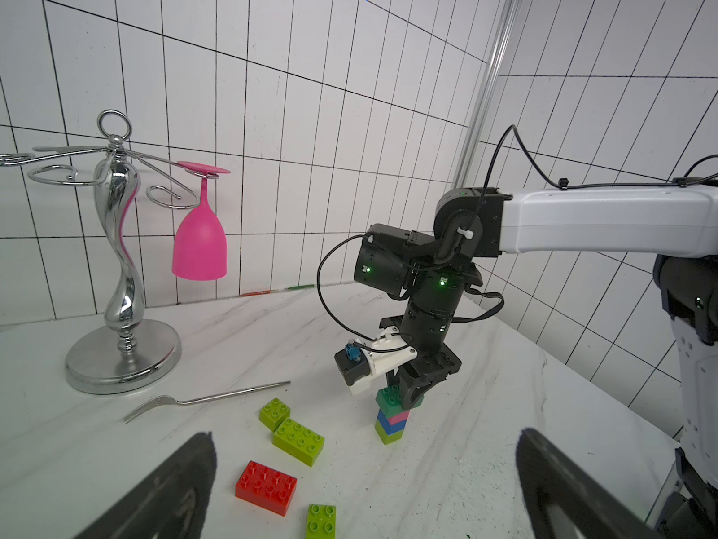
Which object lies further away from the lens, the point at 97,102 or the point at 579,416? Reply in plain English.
It would be the point at 579,416.
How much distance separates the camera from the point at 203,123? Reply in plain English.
It's roughly 558 millimeters from the lens.
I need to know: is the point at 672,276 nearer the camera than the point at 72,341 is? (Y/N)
Y
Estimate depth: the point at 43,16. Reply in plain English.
Somewhere near 410 millimeters.
